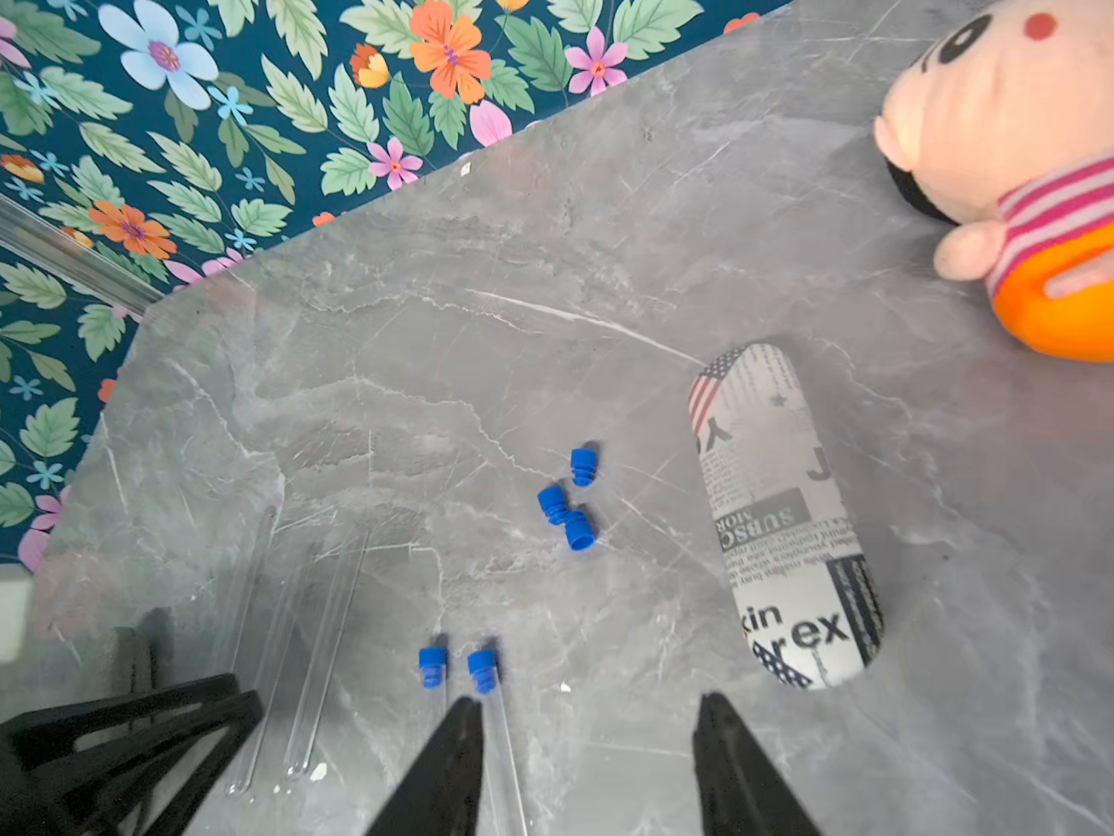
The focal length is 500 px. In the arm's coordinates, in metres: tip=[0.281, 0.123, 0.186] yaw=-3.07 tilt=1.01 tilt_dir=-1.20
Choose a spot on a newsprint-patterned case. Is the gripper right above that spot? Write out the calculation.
Newsprint-patterned case: at (788, 512)
Going straight down, the gripper lands at: (734, 722)
Offset right in the picture ~ 0.041 m
Offset up in the picture ~ 0.078 m
Picture right, in the arm's axes = (cos(yaw), sin(yaw)) = (cos(-3.07), sin(-3.07)) = (-0.997, -0.072)
Picture up, in the arm's axes = (-sin(yaw), cos(yaw)) = (0.072, -0.997)
Move = offset right * picture right + offset up * picture up = 0.041 * (-0.997, -0.072) + 0.078 * (0.072, -0.997) = (-0.035, -0.081) m
Target = tip + move = (0.281, 0.123) + (-0.035, -0.081) = (0.246, 0.042) m
Distance to move = sqrt((-0.035)**2 + (-0.081)**2) = 0.088 m
Lined up (within 0.02 m)? 0.088 >= 0.02, so no
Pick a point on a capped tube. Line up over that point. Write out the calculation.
Capped tube: at (508, 775)
Going straight down, the gripper lands at: (734, 722)
Offset right in the picture ~ -0.121 m
Offset up in the picture ~ -0.024 m
Picture right, in the arm's axes = (cos(yaw), sin(yaw)) = (cos(-3.07), sin(-3.07)) = (-0.997, -0.072)
Picture up, in the arm's axes = (-sin(yaw), cos(yaw)) = (0.072, -0.997)
Move = offset right * picture right + offset up * picture up = -0.121 * (-0.997, -0.072) + (-0.024) * (0.072, -0.997) = (0.119, 0.033) m
Target = tip + move = (0.281, 0.123) + (0.119, 0.033) = (0.400, 0.156) m
Distance to move = sqrt(0.119**2 + 0.033**2) = 0.123 m
Lined up to begin with (within 0.02 m)? 0.123 >= 0.02, so no
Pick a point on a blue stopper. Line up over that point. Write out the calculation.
Blue stopper: at (433, 666)
Going straight down, the gripper lands at: (734, 722)
Offset right in the picture ~ -0.169 m
Offset up in the picture ~ 0.026 m
Picture right, in the arm's axes = (cos(yaw), sin(yaw)) = (cos(-3.07), sin(-3.07)) = (-0.997, -0.072)
Picture up, in the arm's axes = (-sin(yaw), cos(yaw)) = (0.072, -0.997)
Move = offset right * picture right + offset up * picture up = -0.169 * (-0.997, -0.072) + 0.026 * (0.072, -0.997) = (0.170, -0.014) m
Target = tip + move = (0.281, 0.123) + (0.170, -0.014) = (0.451, 0.109) m
Distance to move = sqrt(0.170**2 + (-0.014)**2) = 0.171 m
Lined up to begin with (within 0.02 m)? 0.171 >= 0.02, so no
